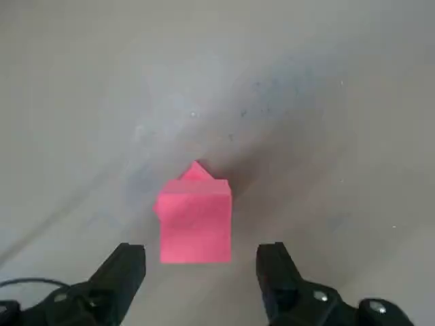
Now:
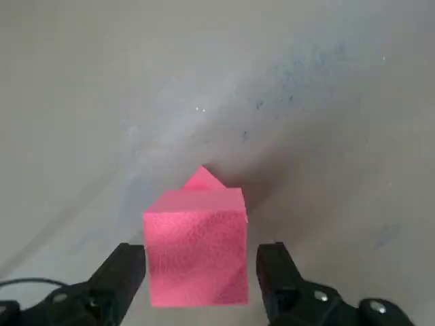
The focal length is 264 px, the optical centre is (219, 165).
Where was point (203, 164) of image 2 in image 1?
[196, 159]
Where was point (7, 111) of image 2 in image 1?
[31, 108]
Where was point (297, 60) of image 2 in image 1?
[274, 79]
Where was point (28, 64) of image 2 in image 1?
[51, 70]
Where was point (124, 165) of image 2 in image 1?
[130, 157]
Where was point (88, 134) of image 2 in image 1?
[100, 130]
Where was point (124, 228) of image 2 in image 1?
[128, 210]
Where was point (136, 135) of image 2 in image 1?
[141, 133]
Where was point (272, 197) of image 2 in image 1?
[250, 188]
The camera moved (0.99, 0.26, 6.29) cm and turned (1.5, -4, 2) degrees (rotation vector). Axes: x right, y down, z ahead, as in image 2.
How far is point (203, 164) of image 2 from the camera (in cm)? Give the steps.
Match in image 1: (196, 159)
Lens distortion: small
Without the rotation = (196, 159) rotated by (-1.5, 4, -2) degrees = (214, 166)
Shift in x = 214 - 203 = 11 px
Pixels from centre = 214 - 219 = -5 px
Depth = (focal length · move right - pixels from centre · move ahead) / shift = (264 · 0.99 - (-5) · 6.29) / 11 = (261.36 - (-31.45)) / 11 = 292.81 / 11 = 26.6 cm
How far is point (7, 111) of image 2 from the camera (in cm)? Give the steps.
Match in image 1: (31, 108)
Lens distortion: small
Without the rotation = (31, 108) rotated by (-1.5, 4, -2) degrees = (57, 124)
Shift in x = 57 - 7 = 50 px
Pixels from centre = 57 - 219 = -162 px
Depth = (focal length · move right - pixels from centre · move ahead) / shift = (264 · 0.99 - (-162) · 6.29) / 50 = (261.36 - (-1018.98)) / 50 = 1280.34 / 50 = 25.6 cm
